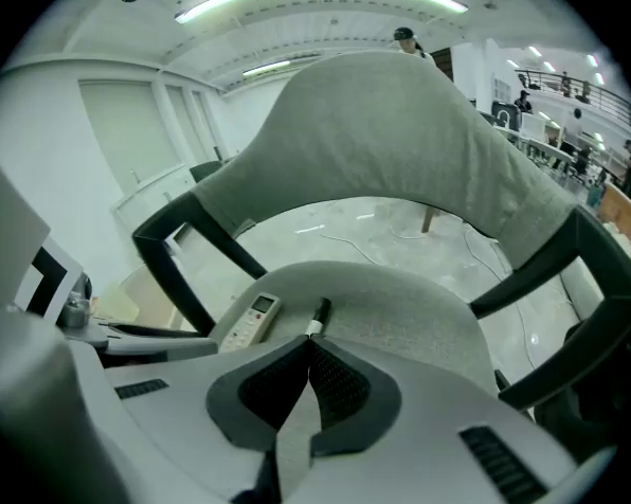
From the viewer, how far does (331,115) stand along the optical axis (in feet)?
0.758

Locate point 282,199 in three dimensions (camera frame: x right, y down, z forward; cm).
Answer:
(-6.4, -10.2, 30.0)

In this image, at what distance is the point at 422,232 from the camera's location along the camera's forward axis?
0.948 m

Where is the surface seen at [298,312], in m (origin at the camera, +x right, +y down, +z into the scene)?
(-0.027, 0.093, 0.234)

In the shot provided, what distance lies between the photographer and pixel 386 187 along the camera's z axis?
271mm

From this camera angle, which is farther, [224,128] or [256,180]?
[224,128]

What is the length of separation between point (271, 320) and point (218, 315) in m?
0.751

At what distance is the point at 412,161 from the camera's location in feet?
0.724

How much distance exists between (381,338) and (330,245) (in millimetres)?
857

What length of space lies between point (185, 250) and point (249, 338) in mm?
1808

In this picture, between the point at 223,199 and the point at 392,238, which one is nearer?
the point at 223,199

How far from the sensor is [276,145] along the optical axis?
0.250m

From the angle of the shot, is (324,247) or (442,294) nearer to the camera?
(442,294)

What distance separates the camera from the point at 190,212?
7.96 inches

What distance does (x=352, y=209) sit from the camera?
132.1 centimetres

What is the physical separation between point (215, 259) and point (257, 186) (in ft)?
3.789

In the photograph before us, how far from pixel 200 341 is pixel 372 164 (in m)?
0.339

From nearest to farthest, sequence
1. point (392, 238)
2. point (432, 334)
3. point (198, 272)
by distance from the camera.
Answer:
point (432, 334) → point (392, 238) → point (198, 272)

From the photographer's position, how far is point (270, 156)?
25.4 cm

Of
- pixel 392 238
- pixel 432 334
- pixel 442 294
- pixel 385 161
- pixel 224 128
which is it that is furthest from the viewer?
pixel 224 128

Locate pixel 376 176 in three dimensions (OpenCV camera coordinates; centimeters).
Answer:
(11.0, -13.8, 26.8)

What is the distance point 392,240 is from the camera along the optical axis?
94.7 cm

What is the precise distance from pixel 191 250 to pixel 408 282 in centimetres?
183.7
